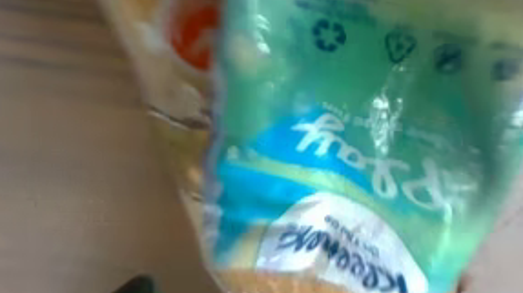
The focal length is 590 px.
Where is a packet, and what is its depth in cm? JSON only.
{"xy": [403, 37], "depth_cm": 8.3}
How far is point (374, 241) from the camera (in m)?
0.11
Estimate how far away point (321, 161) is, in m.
0.10
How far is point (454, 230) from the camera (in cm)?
10.2
